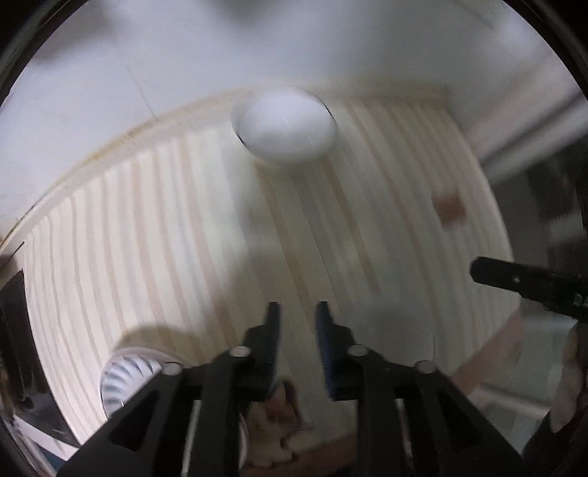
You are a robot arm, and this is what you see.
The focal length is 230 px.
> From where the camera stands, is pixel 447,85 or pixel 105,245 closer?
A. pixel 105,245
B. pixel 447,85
A.
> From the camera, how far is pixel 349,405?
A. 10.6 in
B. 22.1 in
A.
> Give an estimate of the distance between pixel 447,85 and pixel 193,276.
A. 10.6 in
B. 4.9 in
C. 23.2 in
C.
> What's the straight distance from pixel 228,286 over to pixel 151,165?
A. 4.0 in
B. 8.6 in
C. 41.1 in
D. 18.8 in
B.
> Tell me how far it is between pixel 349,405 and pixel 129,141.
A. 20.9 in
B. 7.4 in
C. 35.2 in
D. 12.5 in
A.
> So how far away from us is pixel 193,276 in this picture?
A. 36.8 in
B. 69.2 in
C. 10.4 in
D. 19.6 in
C.
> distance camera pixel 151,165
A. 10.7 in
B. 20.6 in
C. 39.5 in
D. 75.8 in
A.
